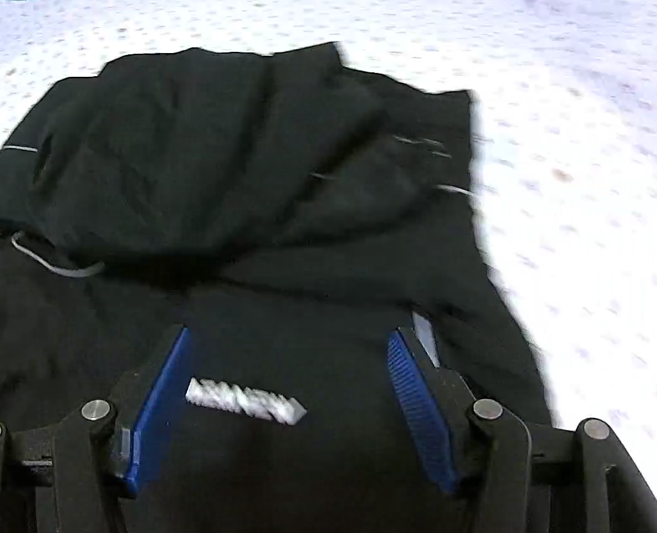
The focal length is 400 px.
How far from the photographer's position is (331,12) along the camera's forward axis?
0.544 meters

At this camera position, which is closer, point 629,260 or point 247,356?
point 247,356

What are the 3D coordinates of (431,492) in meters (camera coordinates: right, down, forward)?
(0.049, 0.104, 0.157)

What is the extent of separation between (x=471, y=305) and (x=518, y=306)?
5.3 centimetres

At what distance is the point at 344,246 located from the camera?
246mm

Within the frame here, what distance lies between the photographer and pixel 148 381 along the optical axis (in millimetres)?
85

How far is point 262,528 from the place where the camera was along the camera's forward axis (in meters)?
0.144

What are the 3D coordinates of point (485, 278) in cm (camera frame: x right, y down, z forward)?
(9.6, 0.9, 22.9)

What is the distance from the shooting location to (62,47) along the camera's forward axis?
535 millimetres

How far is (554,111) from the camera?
383 mm

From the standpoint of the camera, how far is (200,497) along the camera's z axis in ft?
0.495

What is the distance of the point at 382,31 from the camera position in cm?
50.5

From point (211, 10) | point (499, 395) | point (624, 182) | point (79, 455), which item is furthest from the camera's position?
point (211, 10)

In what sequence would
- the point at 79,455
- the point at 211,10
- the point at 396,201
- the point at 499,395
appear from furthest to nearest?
the point at 211,10, the point at 396,201, the point at 499,395, the point at 79,455

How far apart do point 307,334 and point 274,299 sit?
30 millimetres

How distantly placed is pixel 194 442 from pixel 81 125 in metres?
0.242

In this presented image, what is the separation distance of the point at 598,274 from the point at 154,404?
0.303 meters

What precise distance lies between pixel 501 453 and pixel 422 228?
19.9 cm

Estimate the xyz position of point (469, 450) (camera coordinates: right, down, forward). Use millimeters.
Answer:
(29, 37, 71)

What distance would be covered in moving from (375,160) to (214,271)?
0.122m

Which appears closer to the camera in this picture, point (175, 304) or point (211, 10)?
point (175, 304)

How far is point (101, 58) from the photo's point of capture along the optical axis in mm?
491

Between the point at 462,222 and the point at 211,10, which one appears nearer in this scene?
the point at 462,222
